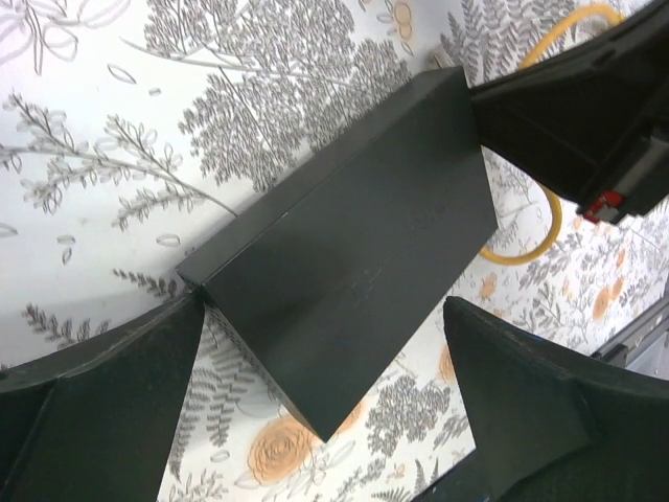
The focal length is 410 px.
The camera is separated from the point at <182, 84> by 14.6 cm.
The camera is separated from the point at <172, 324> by 12.2 cm.
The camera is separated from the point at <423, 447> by 30.1 cm.
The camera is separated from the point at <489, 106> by 20.3 cm.
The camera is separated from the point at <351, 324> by 17.6 cm.
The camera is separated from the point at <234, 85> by 15.7 cm.
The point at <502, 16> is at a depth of 24.0 cm.
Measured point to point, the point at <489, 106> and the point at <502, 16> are 8.0 cm apart.
